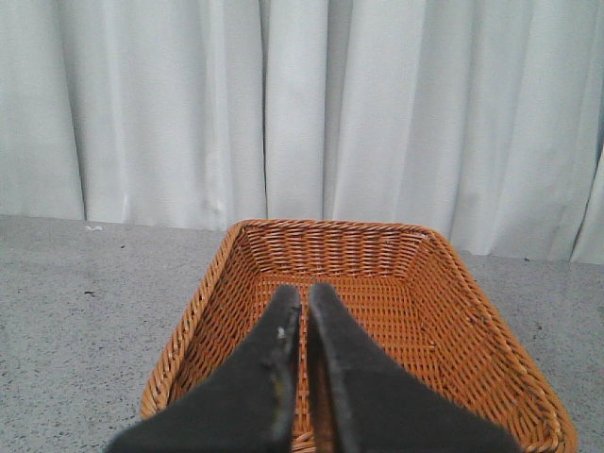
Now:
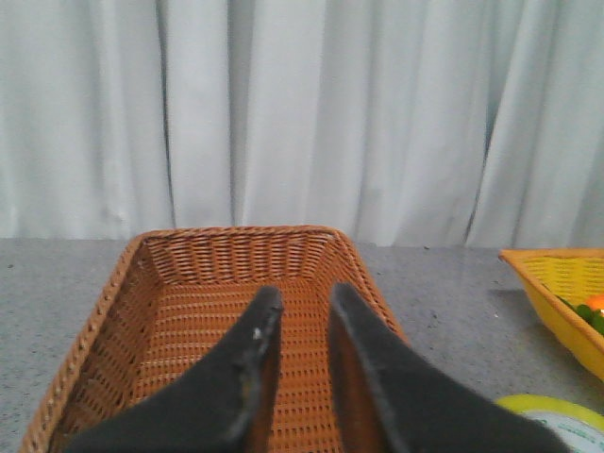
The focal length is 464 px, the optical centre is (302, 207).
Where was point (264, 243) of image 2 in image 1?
[356, 239]
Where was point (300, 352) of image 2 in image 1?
[396, 346]
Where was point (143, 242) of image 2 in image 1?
[242, 229]
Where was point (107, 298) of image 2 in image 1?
[213, 274]
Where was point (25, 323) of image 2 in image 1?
[136, 296]
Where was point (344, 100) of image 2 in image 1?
[445, 100]
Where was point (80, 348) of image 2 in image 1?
[192, 314]
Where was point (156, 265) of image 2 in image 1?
[253, 252]
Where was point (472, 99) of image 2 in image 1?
[586, 100]
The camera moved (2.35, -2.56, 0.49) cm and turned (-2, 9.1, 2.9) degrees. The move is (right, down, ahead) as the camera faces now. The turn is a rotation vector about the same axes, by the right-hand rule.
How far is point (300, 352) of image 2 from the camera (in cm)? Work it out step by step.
In image 1: (396, 346)
Lens distortion: small
Corrected for the turn = (396, 346) rotated by (2, -9.1, -2.9) degrees = (327, 323)
Shift in y = 323 − 352 = -29 px
Pixels from centre = 323 − 207 = 116 px
Depth = (focal length × move down − pixels from centre × move ahead) ÷ shift = (464 × (-2.56) − 116 × 0.49) ÷ (-29) = (-1187.84 − 56.84) ÷ (-29) = -1244.68 ÷ (-29) = 42.9 cm
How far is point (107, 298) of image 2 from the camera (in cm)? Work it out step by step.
In image 1: (213, 274)
Lens distortion: small
Corrected for the turn = (213, 274) rotated by (2, -9.1, -2.9) degrees = (137, 267)
Shift in y = 267 − 298 = -31 px
Pixels from centre = 267 − 207 = 60 px
Depth = (focal length × move down − pixels from centre × move ahead) ÷ shift = (464 × (-2.56) − 60 × 0.49) ÷ (-31) = (-1187.84 − 29.4) ÷ (-31) = -1217.24 ÷ (-31) = 39.3 cm
